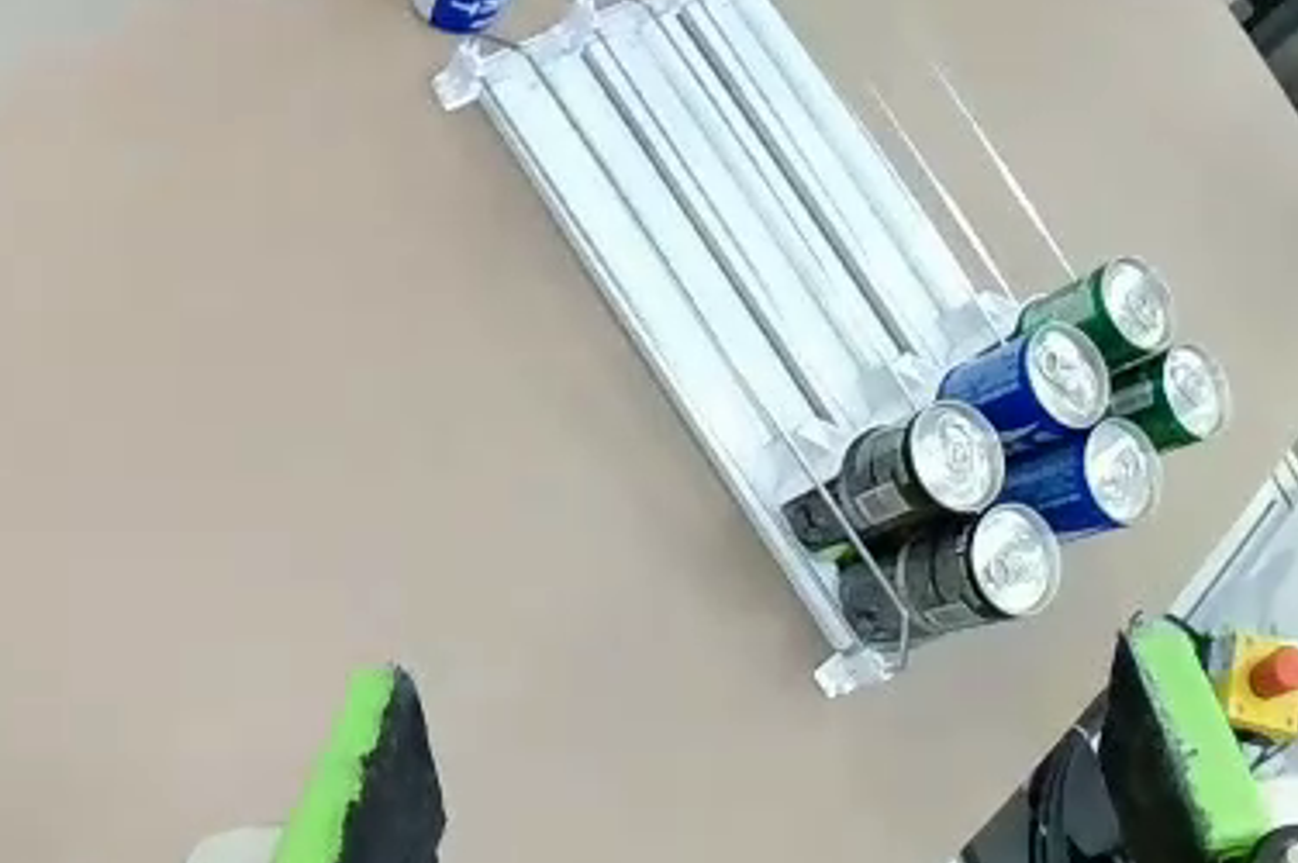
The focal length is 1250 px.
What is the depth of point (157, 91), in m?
0.567
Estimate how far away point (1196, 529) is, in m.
0.774
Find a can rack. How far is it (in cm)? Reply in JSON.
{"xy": [781, 277], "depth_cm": 68.3}
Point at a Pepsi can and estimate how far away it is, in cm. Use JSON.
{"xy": [1096, 481], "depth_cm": 55.6}
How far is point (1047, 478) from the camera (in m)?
0.579
